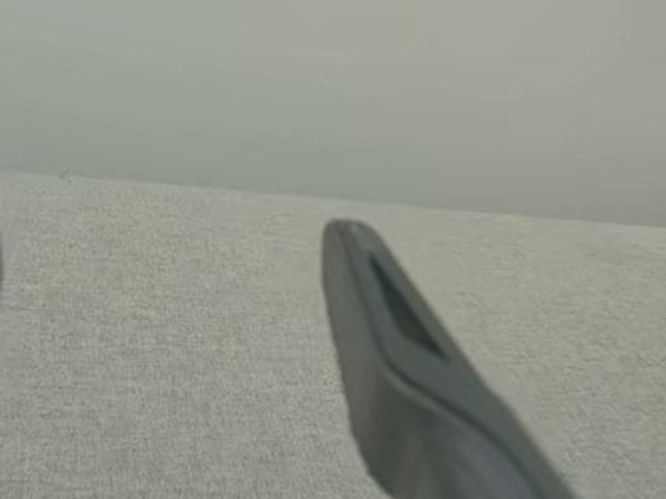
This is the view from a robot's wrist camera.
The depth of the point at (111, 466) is 10.6 inches.
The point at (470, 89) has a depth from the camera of 28.4 inches.
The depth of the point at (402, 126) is 28.6 inches.
